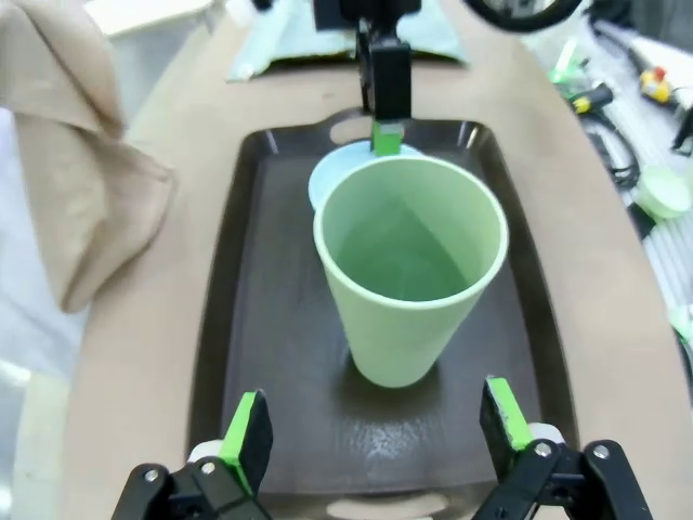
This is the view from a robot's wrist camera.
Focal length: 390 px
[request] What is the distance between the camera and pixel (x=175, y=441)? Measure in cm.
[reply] 27.3 centimeters.
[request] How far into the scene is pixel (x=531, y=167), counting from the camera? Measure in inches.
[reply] 16.4 inches.
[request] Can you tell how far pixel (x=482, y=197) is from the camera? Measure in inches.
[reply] 7.2 inches.
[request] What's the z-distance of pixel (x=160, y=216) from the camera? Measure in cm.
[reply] 39.5 centimeters.
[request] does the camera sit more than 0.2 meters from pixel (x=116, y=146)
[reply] Yep.
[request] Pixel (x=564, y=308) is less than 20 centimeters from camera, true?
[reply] Nope.
